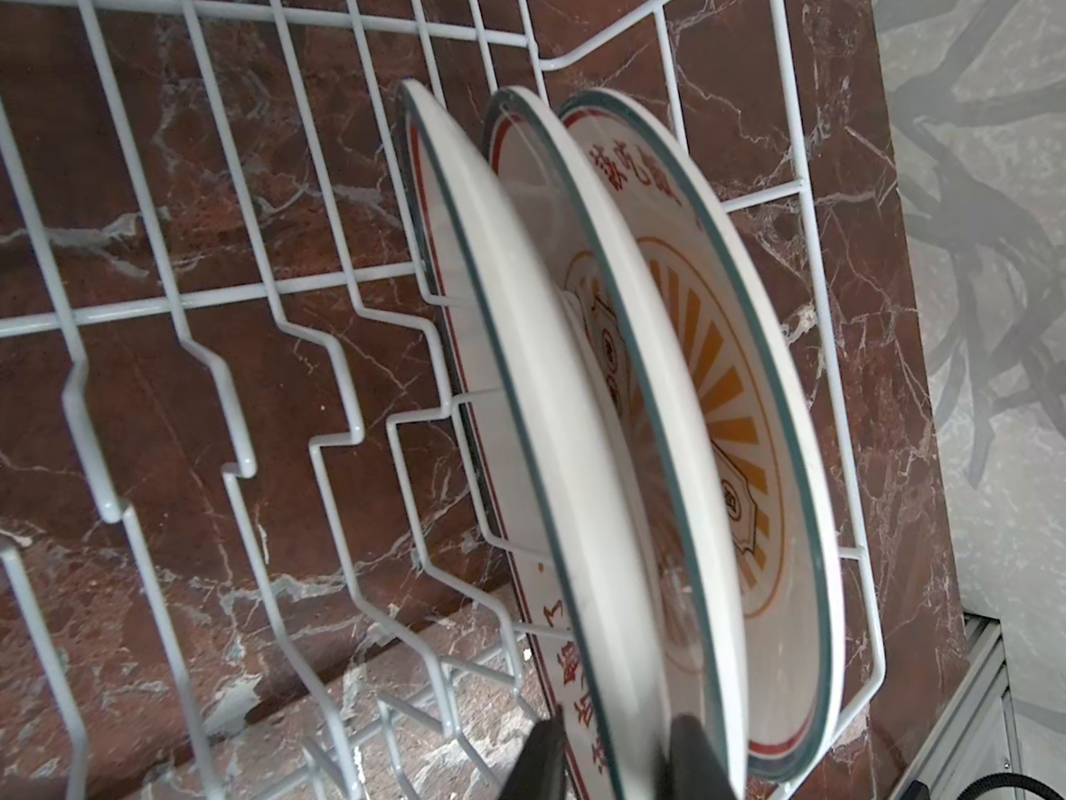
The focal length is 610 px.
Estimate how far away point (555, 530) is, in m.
0.078
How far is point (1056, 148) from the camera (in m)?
0.511
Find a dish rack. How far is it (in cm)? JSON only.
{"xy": [412, 724], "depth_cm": 24.9}
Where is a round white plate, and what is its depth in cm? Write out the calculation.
Pixel: (689, 244)
Edges: (637, 104), (825, 747)
Apparent size = sqrt((825 - 637)^2 + (747 - 104)^2) = 670 px
Actual size ≈ 13.5 cm
Depth = focal length * actual size / apparent size = 610 * 13.5 / 670 = 12.3 cm
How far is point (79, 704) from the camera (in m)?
0.183
